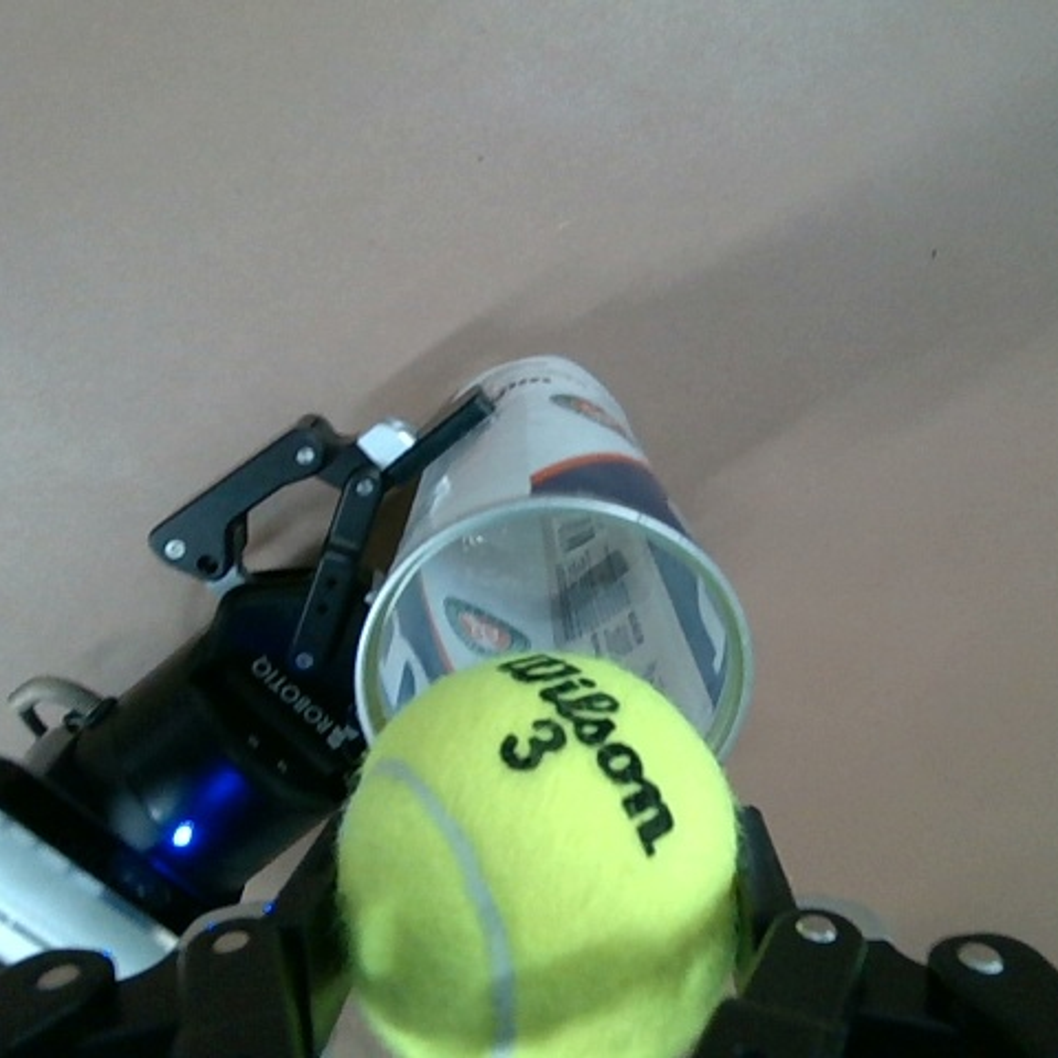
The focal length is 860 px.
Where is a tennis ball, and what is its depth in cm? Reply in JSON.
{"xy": [541, 832], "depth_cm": 11.5}
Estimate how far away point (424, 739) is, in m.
0.126
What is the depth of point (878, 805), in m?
0.432
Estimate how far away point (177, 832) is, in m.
0.233
